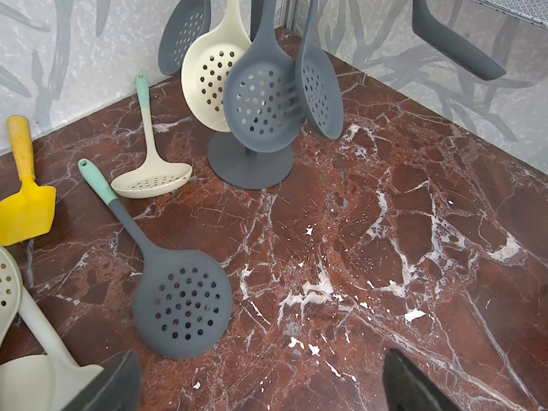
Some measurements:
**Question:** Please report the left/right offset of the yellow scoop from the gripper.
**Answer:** left by 29.5 cm

